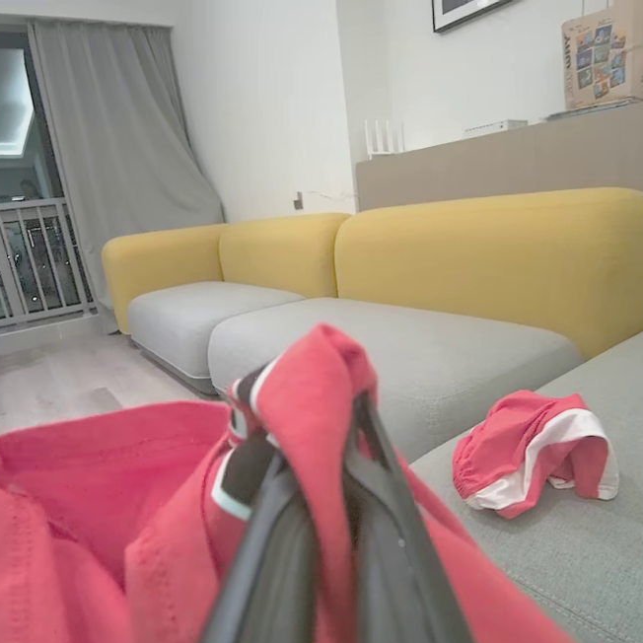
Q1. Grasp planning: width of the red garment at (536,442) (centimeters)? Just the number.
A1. 11.9

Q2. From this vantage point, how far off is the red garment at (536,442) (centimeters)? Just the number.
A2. 53.0

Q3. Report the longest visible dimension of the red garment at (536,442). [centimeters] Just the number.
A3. 16.8

